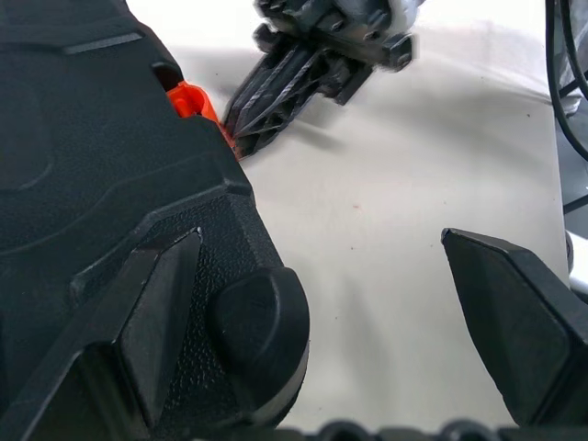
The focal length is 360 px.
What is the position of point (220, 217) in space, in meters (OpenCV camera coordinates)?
(-0.023, -0.001, 0.115)

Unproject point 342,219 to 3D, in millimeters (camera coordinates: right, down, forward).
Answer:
(24, -1, 177)

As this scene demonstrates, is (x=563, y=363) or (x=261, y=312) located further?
(x=261, y=312)

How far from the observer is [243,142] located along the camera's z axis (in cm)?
18.7

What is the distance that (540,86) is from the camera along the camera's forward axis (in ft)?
0.87

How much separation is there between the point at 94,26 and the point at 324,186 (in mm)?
131

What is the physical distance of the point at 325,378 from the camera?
13.7cm

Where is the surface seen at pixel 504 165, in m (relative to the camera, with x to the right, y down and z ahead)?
(0.125, -0.033, 0.213)

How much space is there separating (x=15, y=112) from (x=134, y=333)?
0.372 ft

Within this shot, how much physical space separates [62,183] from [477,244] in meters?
0.12

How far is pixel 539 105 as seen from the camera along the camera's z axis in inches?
9.92

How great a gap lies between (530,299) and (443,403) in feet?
0.28

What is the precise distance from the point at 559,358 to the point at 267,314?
2.36 inches

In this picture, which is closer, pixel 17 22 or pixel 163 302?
pixel 163 302

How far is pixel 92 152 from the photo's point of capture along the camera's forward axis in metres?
0.12

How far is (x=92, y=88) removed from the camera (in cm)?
14.2

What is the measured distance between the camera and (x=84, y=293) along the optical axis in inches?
3.81

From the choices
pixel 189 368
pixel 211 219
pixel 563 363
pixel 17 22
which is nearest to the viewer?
pixel 563 363

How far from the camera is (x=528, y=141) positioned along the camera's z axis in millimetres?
228

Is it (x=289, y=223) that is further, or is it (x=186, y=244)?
(x=289, y=223)

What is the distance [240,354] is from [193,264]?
0.084 ft

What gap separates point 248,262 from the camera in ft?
0.35

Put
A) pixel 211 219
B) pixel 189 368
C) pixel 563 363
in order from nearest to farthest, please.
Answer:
pixel 563 363 → pixel 189 368 → pixel 211 219
